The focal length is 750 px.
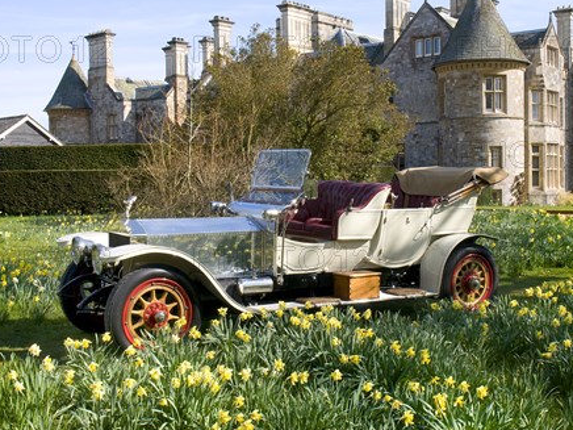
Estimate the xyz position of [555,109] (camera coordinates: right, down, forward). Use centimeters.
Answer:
(1190, -465, 3259)

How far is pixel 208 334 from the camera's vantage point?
205 inches

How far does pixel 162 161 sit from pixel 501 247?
21.1 ft

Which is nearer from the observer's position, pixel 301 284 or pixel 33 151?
pixel 301 284

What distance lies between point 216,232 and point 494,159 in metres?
24.6

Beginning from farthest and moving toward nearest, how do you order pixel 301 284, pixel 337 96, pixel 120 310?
pixel 337 96 > pixel 301 284 > pixel 120 310

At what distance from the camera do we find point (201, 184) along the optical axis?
44.7ft

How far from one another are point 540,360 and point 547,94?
29.4 meters

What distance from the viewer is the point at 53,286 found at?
8.06 metres

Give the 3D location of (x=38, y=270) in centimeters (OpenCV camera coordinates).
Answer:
(-274, 61, 846)

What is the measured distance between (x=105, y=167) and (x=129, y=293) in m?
23.6

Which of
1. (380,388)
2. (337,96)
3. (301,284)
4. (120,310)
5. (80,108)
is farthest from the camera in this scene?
(80,108)

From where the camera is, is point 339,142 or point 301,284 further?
point 339,142

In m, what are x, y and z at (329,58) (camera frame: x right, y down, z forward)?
(1.23, -4.51, 21.48)

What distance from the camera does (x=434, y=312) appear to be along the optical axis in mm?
6533

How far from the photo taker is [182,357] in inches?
185

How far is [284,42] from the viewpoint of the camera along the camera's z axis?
22120 millimetres

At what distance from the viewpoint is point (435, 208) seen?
7.63 metres

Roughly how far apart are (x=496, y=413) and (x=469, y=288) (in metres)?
3.99

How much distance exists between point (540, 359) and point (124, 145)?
25201mm

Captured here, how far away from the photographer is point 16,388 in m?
4.14

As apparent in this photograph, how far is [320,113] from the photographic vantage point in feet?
70.6

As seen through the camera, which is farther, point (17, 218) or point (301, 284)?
point (17, 218)
